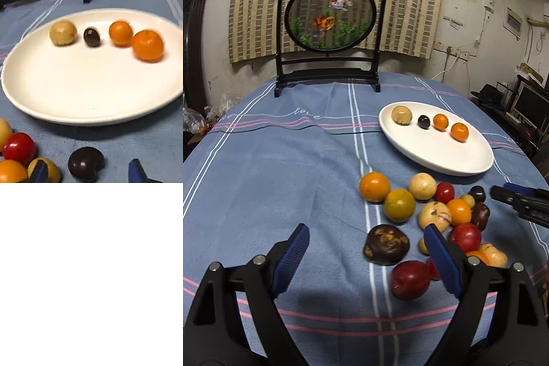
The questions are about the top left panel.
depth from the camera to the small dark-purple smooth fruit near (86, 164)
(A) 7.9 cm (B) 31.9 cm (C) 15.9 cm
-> C
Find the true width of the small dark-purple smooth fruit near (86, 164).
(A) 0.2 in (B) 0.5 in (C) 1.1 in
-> C
